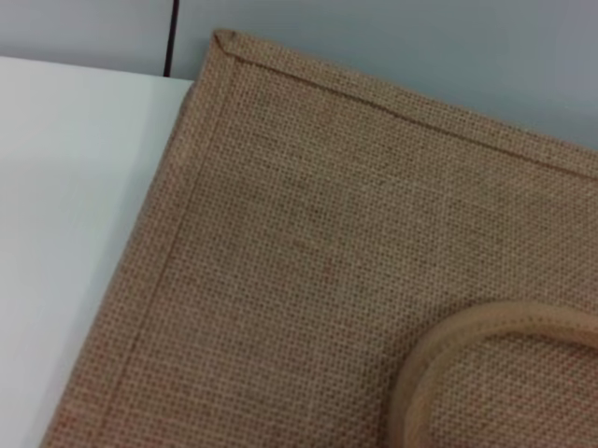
Weighing point (453, 122) against point (77, 293) for camera distance, the nearer is point (77, 293).
In the real scene, the handle near (439, 355) and point (77, 293) are separated by 14 cm, point to point.
The distance separating point (453, 122) and point (434, 387) is roughly 13 cm.
In the real scene, point (564, 373) and point (551, 92) are separated by 14 cm, point to point.
